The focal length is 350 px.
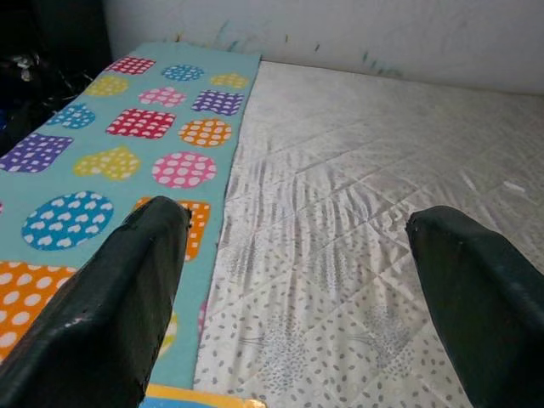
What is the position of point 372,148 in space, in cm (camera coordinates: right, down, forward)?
(25.9, -13.0, 88.0)

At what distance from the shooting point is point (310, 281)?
1.754 ft

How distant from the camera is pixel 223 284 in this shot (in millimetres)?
515

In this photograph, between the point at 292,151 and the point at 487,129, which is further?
the point at 487,129

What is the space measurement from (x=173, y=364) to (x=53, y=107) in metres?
0.852

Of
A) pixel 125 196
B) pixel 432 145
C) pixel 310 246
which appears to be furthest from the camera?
pixel 432 145

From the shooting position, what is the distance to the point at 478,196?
30.07 inches

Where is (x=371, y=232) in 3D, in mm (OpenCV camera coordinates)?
(185, 60, 635)

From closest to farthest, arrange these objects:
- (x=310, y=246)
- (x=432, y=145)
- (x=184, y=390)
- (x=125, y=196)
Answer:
(x=184, y=390) → (x=310, y=246) → (x=125, y=196) → (x=432, y=145)

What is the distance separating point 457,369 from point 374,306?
46.1cm

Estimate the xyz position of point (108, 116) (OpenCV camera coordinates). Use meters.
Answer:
(-0.398, -0.206, 0.853)

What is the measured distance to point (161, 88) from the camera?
99.6 centimetres

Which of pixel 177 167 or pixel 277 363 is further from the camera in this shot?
pixel 177 167

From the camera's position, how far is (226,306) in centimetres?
48.8

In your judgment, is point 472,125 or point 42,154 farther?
point 472,125

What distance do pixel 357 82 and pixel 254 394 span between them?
1110mm

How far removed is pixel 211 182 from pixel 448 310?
2.091 feet

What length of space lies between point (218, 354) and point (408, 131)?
2.649ft

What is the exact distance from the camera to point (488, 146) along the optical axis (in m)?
0.964

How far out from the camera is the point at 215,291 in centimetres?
50.4

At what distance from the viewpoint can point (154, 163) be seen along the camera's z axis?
2.377 feet

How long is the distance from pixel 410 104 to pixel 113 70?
3.104 feet

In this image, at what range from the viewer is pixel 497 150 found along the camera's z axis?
94.8 cm
